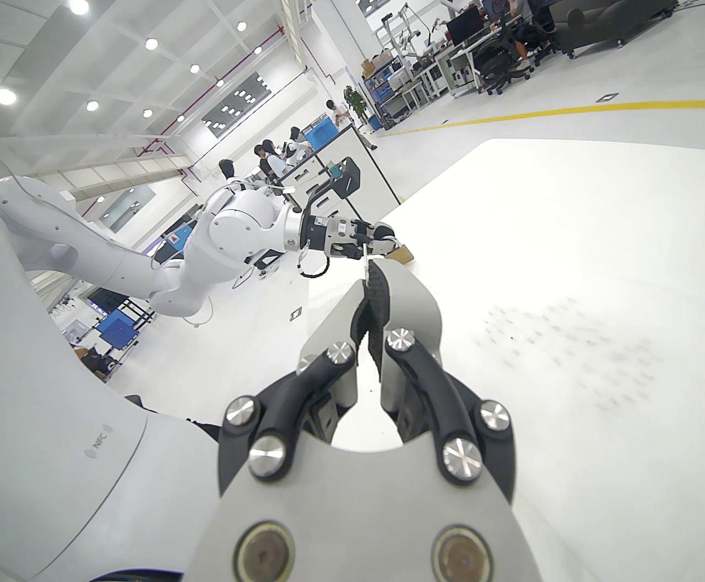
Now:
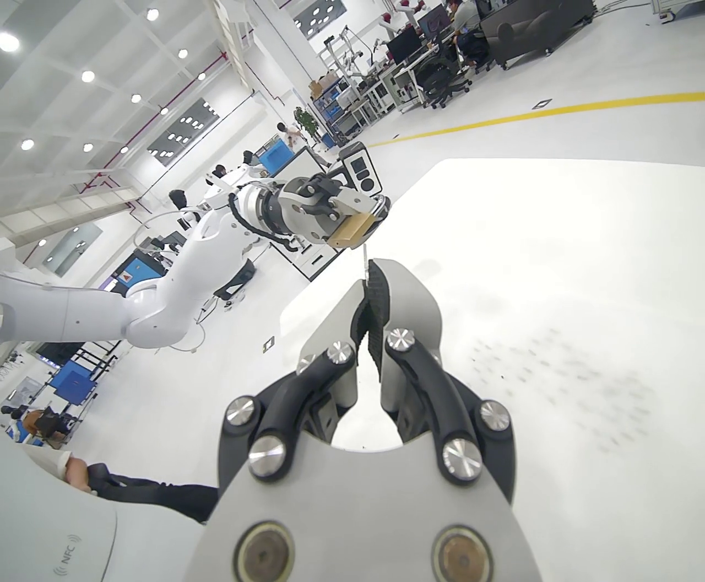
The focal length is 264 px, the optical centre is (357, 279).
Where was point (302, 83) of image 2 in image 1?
[355, 61]
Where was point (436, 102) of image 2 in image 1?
[492, 88]
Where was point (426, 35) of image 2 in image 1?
[490, 16]
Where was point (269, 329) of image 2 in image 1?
[297, 300]
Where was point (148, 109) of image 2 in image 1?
[205, 80]
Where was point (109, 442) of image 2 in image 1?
[144, 385]
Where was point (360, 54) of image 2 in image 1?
[417, 33]
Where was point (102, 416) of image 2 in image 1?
[140, 362]
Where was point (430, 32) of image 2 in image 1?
[494, 14]
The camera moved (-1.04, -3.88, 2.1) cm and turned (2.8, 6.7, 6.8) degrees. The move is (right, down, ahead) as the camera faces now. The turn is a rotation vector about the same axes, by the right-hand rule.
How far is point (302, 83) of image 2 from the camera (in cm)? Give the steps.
Match in image 1: (355, 61)
Lens distortion: too large to triangulate
Depth by eye ≈ 535.5 cm
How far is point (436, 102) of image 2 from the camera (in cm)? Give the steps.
Match in image 1: (492, 88)
Lens distortion: too large to triangulate
Depth by eye ≈ 415.1 cm
